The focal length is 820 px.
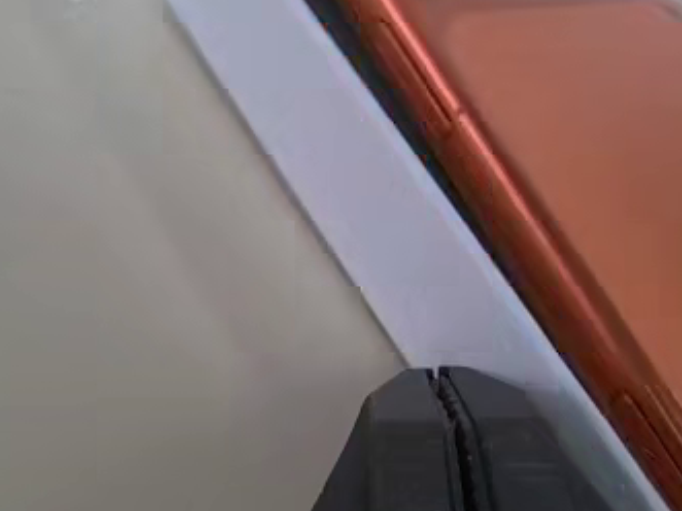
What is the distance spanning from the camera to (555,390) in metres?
0.09

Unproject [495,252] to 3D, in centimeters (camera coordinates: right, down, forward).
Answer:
(1.9, 0.0, 10.0)

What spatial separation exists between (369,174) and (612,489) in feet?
0.16

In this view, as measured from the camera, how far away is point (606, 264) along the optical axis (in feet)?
0.32

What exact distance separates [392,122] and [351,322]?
29mm

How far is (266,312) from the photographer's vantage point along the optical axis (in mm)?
111

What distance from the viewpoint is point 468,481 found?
0.228ft

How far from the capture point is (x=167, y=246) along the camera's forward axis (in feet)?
0.36

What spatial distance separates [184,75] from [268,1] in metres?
0.02

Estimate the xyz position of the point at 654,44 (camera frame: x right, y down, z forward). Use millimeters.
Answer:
(52, -35, 137)

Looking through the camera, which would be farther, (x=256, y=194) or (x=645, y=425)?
(x=256, y=194)

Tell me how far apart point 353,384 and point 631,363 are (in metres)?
0.04

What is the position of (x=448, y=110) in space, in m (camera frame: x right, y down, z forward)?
(0.013, -0.018, 0.101)

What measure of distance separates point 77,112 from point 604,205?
2.85 inches

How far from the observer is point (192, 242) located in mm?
111

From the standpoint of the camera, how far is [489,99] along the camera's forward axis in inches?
4.05

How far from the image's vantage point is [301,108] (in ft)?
0.37

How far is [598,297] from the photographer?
0.310 ft

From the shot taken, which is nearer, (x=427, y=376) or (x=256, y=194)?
(x=427, y=376)
